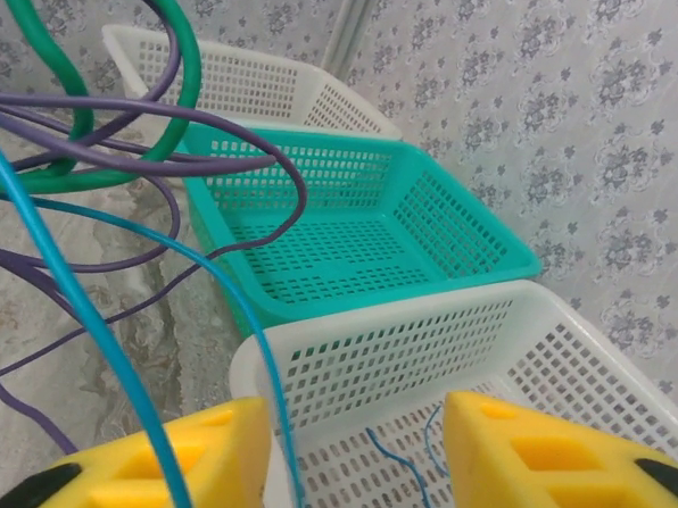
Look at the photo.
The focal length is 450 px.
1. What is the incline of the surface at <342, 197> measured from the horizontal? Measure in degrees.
79
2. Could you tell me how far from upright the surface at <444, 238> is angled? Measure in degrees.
13
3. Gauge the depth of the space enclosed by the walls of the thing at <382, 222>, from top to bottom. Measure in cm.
10
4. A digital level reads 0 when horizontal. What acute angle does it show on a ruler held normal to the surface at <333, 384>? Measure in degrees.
15
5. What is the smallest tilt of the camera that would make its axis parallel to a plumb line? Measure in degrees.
55
